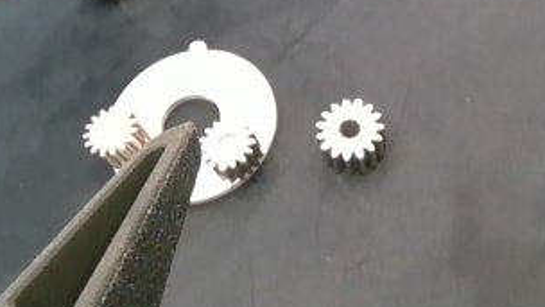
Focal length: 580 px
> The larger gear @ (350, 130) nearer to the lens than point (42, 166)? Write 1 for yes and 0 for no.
1
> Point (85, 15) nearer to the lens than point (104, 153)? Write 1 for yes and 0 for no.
0
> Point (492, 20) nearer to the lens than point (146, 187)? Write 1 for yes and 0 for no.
0
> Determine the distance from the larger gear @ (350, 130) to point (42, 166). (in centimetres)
26.1 cm
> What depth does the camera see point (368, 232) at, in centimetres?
42.5 cm
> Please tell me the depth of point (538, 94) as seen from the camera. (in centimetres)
44.0 cm
